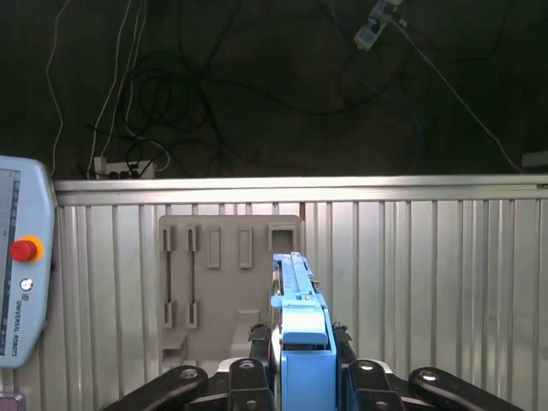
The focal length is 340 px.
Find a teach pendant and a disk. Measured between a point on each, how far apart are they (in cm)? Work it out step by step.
Teach pendant: at (17, 265), depth ≈ 46.4 cm
Disk: at (295, 296), depth ≈ 16.4 cm
Offset across the image ≈ 36.8 cm
Depth offset = 46.4 - 16.4 = 30.0 cm
Total distance = sqrt(offset across the image^2 + depth offset^2) = sqrt(36.8^2 + 30.0^2) = 47.5 cm
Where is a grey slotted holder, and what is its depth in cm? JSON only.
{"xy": [223, 291], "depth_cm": 49.8}
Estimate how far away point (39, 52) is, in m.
1.330
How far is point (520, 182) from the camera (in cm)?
51.0
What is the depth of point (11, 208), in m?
0.465
